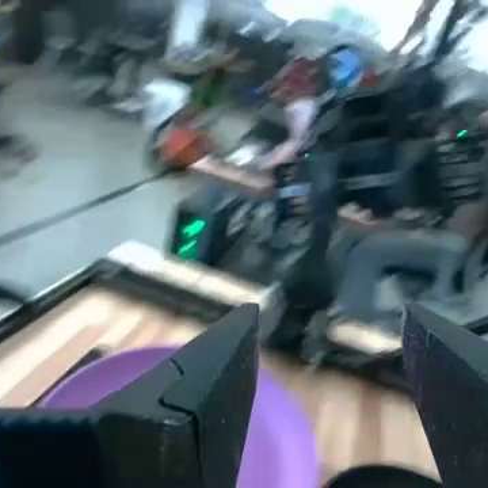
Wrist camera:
Prompt: How far must I translate sideways so my jaws align with the round purple plate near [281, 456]?
Response: 2.3 centimeters left

Prompt: How far must you still advance to be level with the round purple plate?
Response: around 17.1 centimeters

Prompt: Which direction along the image's vertical axis must the gripper shift to point at the round purple plate?
Response: down

